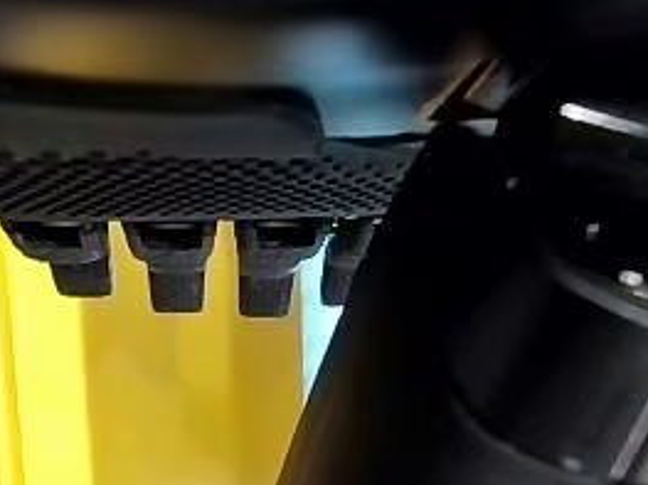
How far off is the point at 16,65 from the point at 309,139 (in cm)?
2.4

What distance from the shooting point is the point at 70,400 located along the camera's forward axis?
0.60 meters

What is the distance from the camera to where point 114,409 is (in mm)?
648

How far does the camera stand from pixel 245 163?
77mm

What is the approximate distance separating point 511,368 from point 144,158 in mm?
42

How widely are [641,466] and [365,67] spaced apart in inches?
1.37

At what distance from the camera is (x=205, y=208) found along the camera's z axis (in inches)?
3.62

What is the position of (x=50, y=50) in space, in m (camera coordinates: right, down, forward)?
(-0.021, -0.015, 0.059)

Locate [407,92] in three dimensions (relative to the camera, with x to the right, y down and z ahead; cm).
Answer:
(0.6, -1.1, 6.0)

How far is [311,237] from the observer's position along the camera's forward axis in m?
0.13

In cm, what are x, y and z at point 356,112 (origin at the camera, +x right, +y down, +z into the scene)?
(0.2, -1.0, 6.3)

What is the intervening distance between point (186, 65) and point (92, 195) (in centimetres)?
3.4

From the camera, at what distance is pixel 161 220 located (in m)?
0.11

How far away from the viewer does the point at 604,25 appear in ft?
0.17

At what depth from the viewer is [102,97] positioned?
0.06 meters

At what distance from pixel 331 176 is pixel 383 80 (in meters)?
0.02

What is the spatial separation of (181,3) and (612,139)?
0.099 feet

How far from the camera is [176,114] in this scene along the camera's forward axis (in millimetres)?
64
